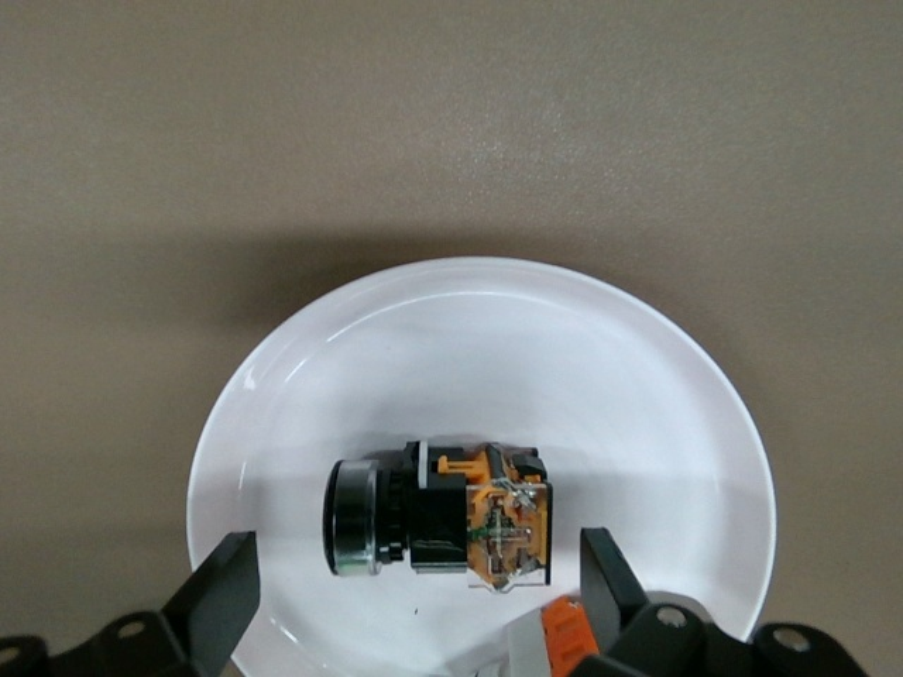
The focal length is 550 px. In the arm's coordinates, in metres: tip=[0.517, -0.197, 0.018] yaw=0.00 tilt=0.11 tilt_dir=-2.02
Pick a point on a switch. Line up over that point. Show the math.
Switch: pixel (438, 525)
Going straight down, the gripper lands at: (418, 539)
Gap right in the picture ≈ 0.006 m
Gap up in the picture ≈ 0.007 m
Picture right, in the arm's axes = (cos(yaw), sin(yaw)) = (cos(0.00), sin(0.00)) = (1.000, 0.000)
Picture up, in the arm's axes = (-sin(yaw), cos(yaw)) = (0.000, 1.000)
Move = gap right × picture right + gap up × picture up = 0.006 × (1.000, 0.000) + 0.007 × (0.000, 1.000) = (0.006, 0.007) m
Goal = tip + move = (0.517, -0.197) + (0.006, 0.007) = (0.523, -0.190) m
Distance to move = √(0.006² + 0.007²) = 0.009 m
Lined up before moving (within 0.02 m)? 0.009 < 0.02, so yes
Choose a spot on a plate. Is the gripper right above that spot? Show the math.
Plate: pixel (494, 339)
Going straight down, the gripper lands at: (418, 539)
Gap right in the picture ≈ 0.024 m
Gap up in the picture ≈ 0.057 m
Picture right, in the arm's axes = (cos(yaw), sin(yaw)) = (cos(0.00), sin(0.00)) = (1.000, 0.000)
Picture up, in the arm's axes = (-sin(yaw), cos(yaw)) = (0.000, 1.000)
Move = gap right × picture right + gap up × picture up = 0.024 × (1.000, 0.000) + 0.057 × (0.000, 1.000) = (0.024, 0.057) m
Goal = tip + move = (0.517, -0.197) + (0.024, 0.057) = (0.541, -0.140) m
Distance to move = √(0.024² + 0.057²) = 0.062 m
Lined up (within 0.02 m)? 0.062 ≥ 0.02, so no
